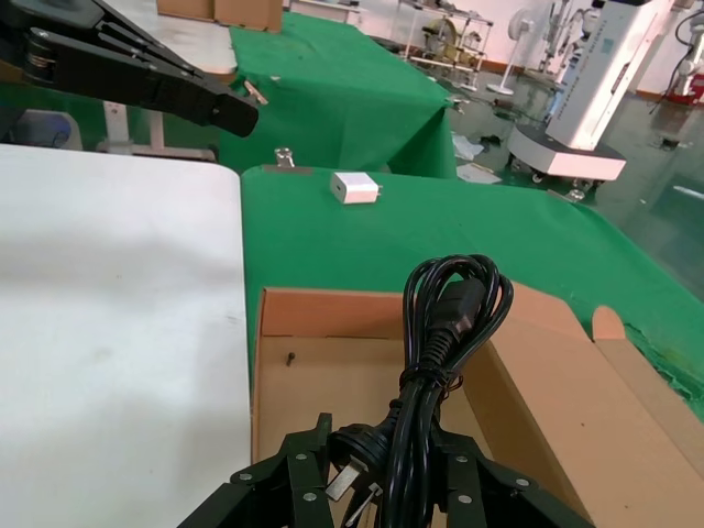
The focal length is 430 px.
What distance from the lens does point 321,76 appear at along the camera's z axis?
1112 millimetres

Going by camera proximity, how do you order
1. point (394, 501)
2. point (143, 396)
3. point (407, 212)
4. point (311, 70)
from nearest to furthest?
1. point (394, 501)
2. point (143, 396)
3. point (407, 212)
4. point (311, 70)

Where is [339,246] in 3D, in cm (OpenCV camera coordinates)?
(-1.8, -2.4, 51.2)

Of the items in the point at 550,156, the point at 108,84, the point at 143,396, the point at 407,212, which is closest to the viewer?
the point at 108,84

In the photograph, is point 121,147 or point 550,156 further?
point 550,156

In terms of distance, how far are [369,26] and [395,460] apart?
5.659 meters

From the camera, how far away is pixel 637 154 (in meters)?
4.235

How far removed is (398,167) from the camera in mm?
1278

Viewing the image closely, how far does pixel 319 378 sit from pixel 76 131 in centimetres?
175.0

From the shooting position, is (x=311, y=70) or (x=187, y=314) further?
(x=311, y=70)

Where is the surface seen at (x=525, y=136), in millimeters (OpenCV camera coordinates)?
(1174, -893, 2947)

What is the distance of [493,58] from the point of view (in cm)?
569.7

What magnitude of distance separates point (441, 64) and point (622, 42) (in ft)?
9.566

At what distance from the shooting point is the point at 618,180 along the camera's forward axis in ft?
11.450

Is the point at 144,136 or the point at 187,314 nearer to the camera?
the point at 187,314

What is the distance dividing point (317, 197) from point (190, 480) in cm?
40.8

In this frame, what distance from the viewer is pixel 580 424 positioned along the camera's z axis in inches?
12.26

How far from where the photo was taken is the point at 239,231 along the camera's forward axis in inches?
19.70

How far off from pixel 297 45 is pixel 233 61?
35.6 cm

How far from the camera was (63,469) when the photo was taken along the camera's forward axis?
0.835 feet

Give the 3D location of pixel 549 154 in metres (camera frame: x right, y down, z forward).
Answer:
(1.269, -0.731, 2.790)

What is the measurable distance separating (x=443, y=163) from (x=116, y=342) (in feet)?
3.312

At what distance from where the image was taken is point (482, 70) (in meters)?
5.765
